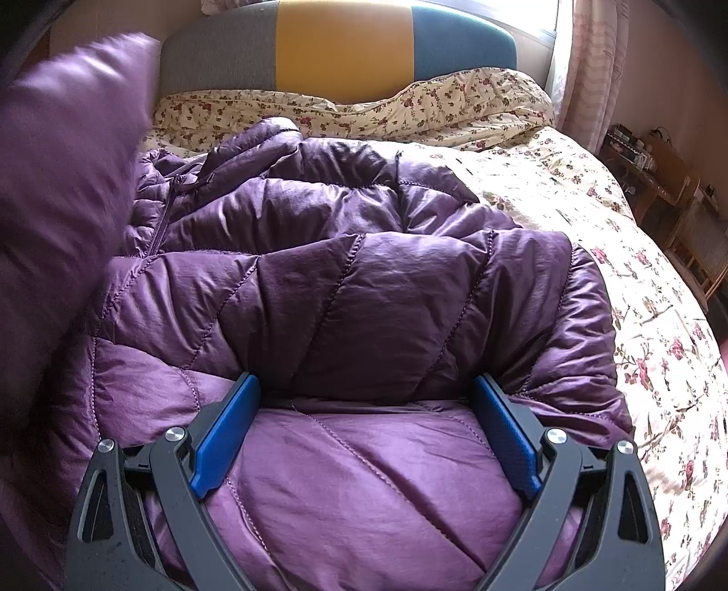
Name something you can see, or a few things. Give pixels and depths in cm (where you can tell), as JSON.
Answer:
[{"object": "floral duvet", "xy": [614, 227]}, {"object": "purple quilted puffer jacket", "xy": [364, 282], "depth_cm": 10.2}]

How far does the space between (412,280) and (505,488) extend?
8.0 centimetres

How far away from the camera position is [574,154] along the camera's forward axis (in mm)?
486

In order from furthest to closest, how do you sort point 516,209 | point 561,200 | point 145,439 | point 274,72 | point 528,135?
point 528,135
point 274,72
point 561,200
point 516,209
point 145,439

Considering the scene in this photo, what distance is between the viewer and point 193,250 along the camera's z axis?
0.135 meters

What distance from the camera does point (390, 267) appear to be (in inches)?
4.07

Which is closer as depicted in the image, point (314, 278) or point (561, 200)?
point (314, 278)

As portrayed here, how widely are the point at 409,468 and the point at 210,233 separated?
0.488 feet

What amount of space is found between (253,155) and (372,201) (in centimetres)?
9.4

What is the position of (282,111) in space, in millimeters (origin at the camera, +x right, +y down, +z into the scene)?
(-205, -488, 565)

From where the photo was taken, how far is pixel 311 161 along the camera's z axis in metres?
0.156

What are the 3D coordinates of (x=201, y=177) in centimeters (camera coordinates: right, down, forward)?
(-11.3, -8.9, 15.8)

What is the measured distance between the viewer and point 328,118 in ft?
1.880

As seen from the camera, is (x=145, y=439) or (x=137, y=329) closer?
(x=145, y=439)

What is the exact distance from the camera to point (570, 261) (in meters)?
0.106

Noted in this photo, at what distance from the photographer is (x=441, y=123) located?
656 millimetres

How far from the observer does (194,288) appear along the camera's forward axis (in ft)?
0.352

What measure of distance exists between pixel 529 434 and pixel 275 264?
113 mm
